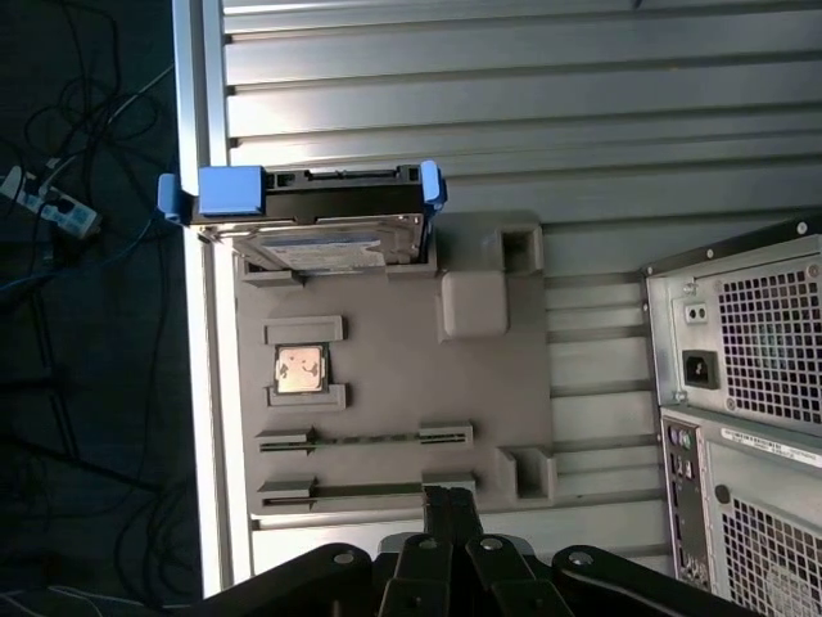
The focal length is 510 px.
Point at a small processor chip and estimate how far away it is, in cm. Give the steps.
Position in the image: (298, 365)
Edges: (275, 370), (325, 368)
Size in the image = √((325 - 275)² + (370 - 368)²) = 50 px
True size ≈ 3.4 cm
Distance = focal length × true size / size in the image = 510 × 3.4 / 50 = 34.7 cm
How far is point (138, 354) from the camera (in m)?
1.170
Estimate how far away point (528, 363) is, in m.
0.363
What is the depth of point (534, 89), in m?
0.376
